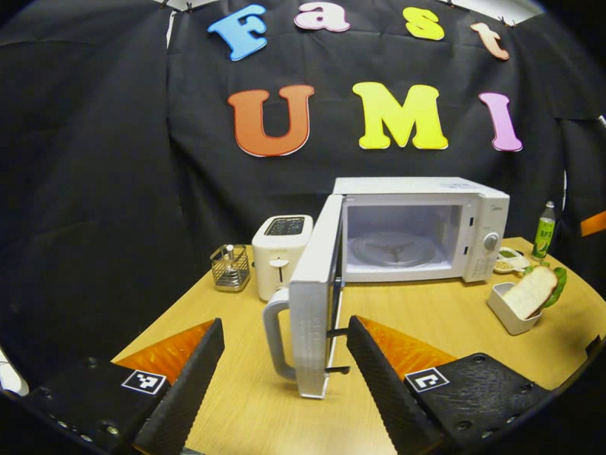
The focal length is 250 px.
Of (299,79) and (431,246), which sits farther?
(299,79)

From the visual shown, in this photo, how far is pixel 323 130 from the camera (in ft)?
2.563

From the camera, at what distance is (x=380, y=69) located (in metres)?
0.698

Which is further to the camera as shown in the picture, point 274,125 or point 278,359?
point 274,125

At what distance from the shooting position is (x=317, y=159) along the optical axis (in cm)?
80.8

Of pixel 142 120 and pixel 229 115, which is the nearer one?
pixel 142 120

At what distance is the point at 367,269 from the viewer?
21.90 inches

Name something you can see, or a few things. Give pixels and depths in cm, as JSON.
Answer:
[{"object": "boxy white microwave oven", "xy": [415, 226], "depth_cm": 64.8}, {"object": "curved grey handle", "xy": [272, 326], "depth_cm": 22.7}]

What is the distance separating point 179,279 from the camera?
0.849 metres

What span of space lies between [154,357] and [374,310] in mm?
438

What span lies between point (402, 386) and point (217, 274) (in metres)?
0.539

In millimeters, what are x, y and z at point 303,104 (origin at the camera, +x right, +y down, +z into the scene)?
(6, -485, 757)

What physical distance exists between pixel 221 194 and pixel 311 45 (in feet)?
2.425

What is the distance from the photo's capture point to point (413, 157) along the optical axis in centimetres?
78.1

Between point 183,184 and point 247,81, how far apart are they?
50.0 centimetres

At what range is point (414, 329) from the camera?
379 mm

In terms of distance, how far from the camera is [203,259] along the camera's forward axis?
925mm

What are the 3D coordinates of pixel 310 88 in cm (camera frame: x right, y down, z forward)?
(3.2, -55.6, 74.0)
